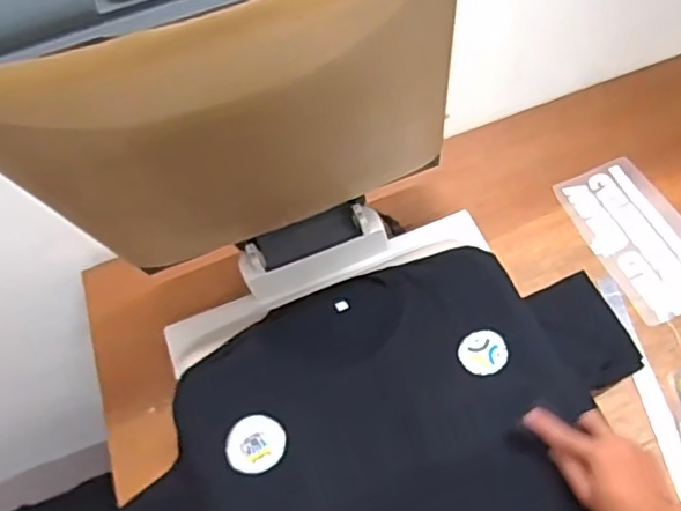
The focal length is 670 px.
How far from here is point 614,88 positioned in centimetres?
105.4

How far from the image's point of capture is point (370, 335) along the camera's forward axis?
801 mm

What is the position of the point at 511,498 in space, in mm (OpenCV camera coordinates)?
(183, 262, 675)

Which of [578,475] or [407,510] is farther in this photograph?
[407,510]

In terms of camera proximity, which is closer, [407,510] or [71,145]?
[71,145]

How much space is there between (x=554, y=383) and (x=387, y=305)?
22.4cm

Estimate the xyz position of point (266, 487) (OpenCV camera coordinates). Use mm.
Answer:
(-72, 246, 718)

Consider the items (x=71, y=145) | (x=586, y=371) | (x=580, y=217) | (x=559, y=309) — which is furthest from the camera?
(x=580, y=217)

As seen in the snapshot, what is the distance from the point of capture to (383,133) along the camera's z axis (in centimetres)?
78.8

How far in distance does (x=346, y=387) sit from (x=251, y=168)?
25.8 centimetres

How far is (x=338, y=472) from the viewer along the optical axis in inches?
27.94

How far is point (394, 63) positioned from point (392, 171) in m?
0.20

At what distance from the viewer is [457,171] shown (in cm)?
106.6

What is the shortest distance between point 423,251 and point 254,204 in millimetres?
220

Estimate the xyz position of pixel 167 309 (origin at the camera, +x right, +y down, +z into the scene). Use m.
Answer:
(-0.227, 0.080, 1.002)

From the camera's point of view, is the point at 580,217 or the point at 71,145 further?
the point at 580,217

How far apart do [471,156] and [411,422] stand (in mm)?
506

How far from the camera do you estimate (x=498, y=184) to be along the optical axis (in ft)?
3.43

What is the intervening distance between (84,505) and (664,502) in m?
0.97

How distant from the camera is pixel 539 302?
87.6 cm

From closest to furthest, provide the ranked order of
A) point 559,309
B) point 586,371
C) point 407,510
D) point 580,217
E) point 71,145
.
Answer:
point 71,145 < point 407,510 < point 586,371 < point 559,309 < point 580,217

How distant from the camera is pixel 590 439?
61.2 cm

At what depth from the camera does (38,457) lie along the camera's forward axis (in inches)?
68.02
